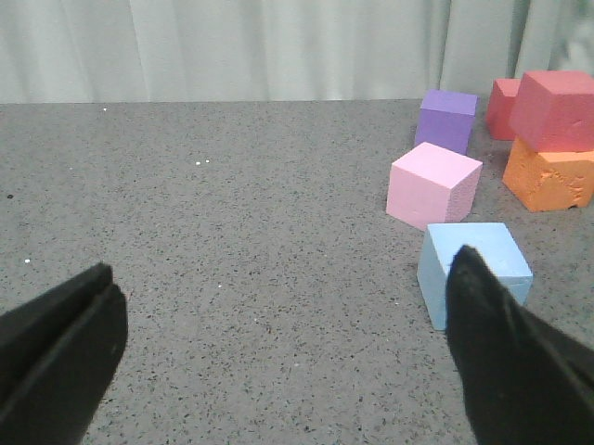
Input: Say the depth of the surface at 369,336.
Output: I'd estimate 34.5 cm.
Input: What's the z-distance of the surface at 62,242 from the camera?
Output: About 43.7 cm from the camera.
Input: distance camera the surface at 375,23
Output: It's about 64.3 cm away.
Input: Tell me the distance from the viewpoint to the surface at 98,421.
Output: 29.5 cm.
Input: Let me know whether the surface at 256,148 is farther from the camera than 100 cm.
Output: no
